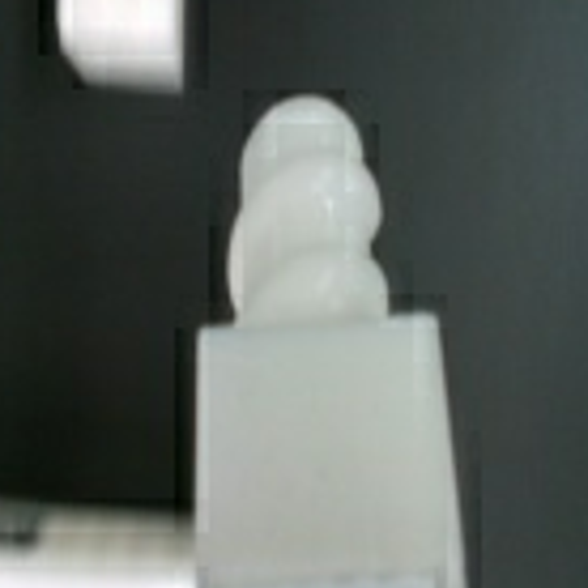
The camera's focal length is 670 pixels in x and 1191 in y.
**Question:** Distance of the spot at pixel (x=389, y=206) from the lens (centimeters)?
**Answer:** 21.4 centimeters

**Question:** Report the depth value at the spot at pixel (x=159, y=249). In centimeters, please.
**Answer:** 20.6 centimeters

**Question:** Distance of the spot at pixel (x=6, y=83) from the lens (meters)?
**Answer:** 0.201 meters

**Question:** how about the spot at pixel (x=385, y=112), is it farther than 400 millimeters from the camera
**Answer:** Nope

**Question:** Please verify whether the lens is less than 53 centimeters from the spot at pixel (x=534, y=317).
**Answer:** Yep

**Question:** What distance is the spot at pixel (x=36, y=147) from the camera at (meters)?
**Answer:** 0.202 meters

